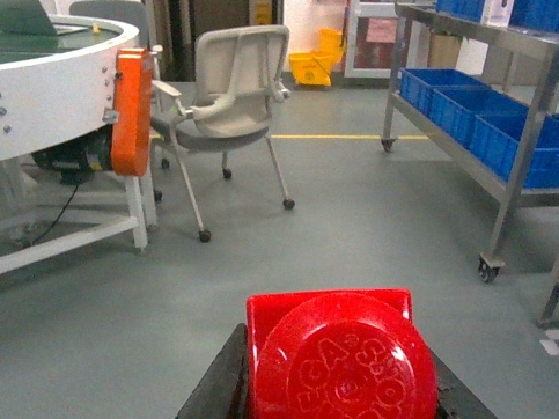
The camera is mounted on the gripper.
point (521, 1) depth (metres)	2.02
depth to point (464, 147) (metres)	2.10
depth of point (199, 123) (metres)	1.90
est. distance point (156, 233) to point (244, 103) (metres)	0.71
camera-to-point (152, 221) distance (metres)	2.14
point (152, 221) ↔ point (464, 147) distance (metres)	1.45
